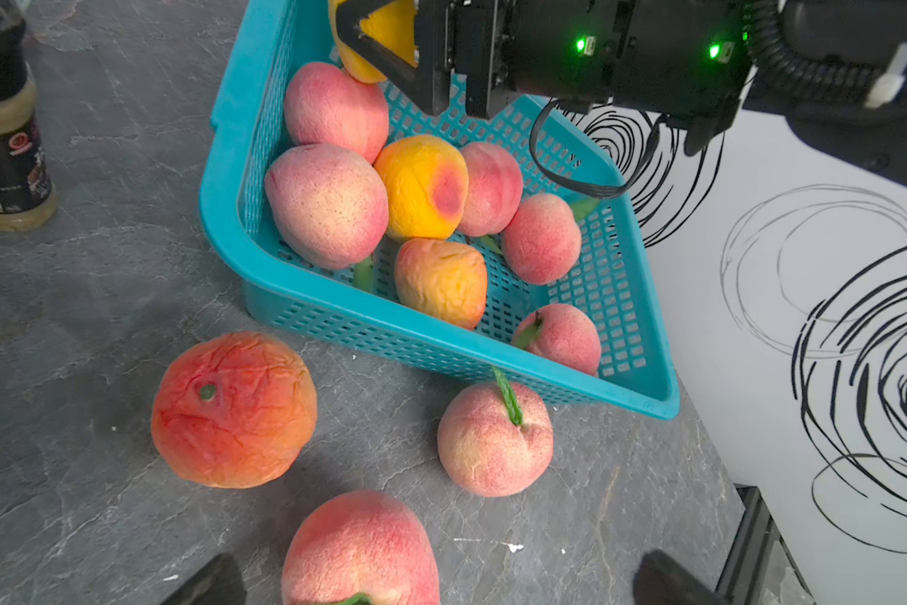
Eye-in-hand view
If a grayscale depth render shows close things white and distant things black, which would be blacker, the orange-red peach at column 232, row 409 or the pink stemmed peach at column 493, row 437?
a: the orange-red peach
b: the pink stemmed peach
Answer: b
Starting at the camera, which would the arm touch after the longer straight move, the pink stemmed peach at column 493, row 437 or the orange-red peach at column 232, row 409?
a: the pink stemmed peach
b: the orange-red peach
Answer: a
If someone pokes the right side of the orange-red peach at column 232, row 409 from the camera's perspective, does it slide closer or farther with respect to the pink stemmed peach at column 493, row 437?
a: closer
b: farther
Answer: b
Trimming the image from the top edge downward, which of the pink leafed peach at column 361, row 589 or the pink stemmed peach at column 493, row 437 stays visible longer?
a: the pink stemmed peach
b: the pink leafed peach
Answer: b
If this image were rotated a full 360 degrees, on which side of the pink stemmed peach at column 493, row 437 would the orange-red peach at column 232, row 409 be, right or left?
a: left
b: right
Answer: a
